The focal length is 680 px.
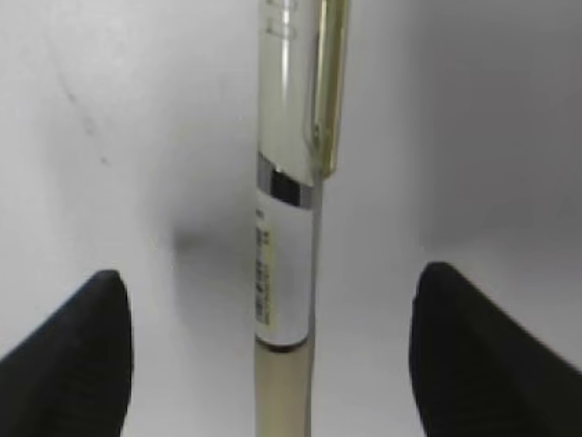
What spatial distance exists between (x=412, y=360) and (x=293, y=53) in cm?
5.8

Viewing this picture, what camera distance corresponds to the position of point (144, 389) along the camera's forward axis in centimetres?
15.5

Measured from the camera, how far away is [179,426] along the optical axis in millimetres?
160

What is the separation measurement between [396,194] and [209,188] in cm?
3.8

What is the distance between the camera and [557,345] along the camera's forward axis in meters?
0.15

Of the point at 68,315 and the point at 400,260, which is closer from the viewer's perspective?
the point at 68,315

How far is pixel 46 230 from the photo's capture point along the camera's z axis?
139 millimetres

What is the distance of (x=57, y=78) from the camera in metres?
0.13

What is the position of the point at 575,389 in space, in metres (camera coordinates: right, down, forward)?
(0.034, 0.020, 0.083)

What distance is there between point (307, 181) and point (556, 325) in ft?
0.22

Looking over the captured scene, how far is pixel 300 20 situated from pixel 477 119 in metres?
0.04

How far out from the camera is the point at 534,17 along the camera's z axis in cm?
12.3

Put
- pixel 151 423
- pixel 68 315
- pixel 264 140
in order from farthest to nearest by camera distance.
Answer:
pixel 151 423, pixel 264 140, pixel 68 315

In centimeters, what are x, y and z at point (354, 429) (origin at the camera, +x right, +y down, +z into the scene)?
(1.5, 4.9, 16.1)

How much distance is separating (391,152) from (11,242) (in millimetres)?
80

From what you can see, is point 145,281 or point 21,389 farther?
point 145,281

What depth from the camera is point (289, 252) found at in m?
0.13

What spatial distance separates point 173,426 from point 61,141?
7.1 centimetres

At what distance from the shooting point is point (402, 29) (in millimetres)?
124

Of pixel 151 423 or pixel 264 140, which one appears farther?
pixel 151 423

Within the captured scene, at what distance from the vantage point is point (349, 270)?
0.14 m

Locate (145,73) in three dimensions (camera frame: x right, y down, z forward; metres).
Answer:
(-0.027, -0.027, 0.126)

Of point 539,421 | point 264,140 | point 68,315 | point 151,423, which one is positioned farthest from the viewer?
point 151,423
